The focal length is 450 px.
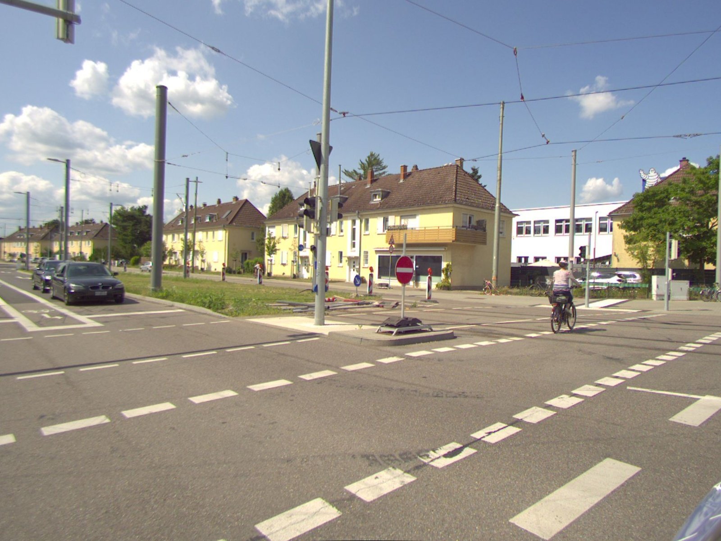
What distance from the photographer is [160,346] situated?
8.23 meters

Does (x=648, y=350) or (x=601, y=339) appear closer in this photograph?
(x=648, y=350)

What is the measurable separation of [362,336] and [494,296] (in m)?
19.0

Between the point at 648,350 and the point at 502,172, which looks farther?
the point at 502,172

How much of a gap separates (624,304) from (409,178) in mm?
22985

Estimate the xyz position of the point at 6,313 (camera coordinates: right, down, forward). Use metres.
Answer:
(-10.39, 1.22, 13.38)

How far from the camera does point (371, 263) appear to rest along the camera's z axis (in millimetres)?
39883

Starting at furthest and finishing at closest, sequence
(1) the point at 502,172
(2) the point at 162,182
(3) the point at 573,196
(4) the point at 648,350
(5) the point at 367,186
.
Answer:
(5) the point at 367,186
(1) the point at 502,172
(3) the point at 573,196
(2) the point at 162,182
(4) the point at 648,350

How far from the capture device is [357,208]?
41.6 metres

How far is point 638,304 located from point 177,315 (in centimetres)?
2091

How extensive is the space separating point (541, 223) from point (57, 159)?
58.0 meters

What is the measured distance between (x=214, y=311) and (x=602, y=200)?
58.7 m

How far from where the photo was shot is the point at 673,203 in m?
31.4

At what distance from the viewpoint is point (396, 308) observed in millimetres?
17169

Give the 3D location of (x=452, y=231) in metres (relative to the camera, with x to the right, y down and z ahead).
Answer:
(6.65, -2.72, 32.08)

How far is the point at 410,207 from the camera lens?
36238 millimetres

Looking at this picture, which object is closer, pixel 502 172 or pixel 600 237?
pixel 502 172

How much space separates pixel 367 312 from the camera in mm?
15306

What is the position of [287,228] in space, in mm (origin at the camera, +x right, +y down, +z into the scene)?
(-8145, -4495, 50020)

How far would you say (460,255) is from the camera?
3400cm

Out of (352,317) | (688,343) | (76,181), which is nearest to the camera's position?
(688,343)

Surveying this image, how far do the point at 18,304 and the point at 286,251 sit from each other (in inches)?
1360

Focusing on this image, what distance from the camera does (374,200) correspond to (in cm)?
4101
